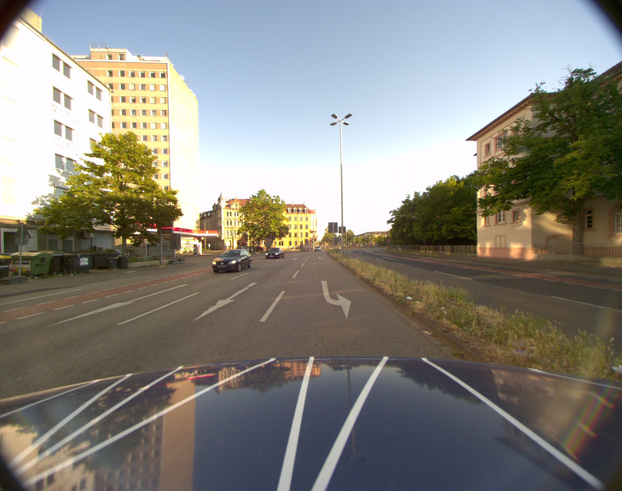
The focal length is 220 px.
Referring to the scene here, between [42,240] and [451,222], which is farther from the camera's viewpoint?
[451,222]

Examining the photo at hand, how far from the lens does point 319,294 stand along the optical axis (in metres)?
7.51

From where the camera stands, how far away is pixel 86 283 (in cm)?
1200

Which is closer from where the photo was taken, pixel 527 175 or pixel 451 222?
pixel 527 175

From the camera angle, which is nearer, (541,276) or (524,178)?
(541,276)

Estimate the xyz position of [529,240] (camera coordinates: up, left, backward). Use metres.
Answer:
(0.60, -17.42, -17.50)

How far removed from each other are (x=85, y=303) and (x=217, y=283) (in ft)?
14.2

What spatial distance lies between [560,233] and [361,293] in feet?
67.9

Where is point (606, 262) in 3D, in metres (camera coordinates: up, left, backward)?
(-0.87, -17.32, -12.85)

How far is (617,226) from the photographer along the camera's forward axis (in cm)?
1542

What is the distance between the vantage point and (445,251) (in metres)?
30.1

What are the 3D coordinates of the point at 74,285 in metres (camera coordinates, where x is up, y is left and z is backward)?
(-1.97, 12.40, -11.41)

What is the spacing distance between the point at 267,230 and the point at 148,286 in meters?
45.1

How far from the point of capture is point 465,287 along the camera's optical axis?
8.11 meters

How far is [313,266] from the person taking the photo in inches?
663

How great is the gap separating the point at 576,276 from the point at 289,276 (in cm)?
1458

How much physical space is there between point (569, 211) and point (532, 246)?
3.22 m

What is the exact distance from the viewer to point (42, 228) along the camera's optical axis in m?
14.6

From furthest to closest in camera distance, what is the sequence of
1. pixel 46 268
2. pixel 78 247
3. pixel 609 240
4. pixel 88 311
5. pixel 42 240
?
pixel 78 247 > pixel 42 240 > pixel 609 240 > pixel 46 268 > pixel 88 311

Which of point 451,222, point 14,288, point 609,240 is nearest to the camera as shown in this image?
point 14,288

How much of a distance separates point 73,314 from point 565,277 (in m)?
19.3

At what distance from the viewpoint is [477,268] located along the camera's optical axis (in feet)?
46.9

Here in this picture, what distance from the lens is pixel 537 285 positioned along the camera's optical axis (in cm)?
845
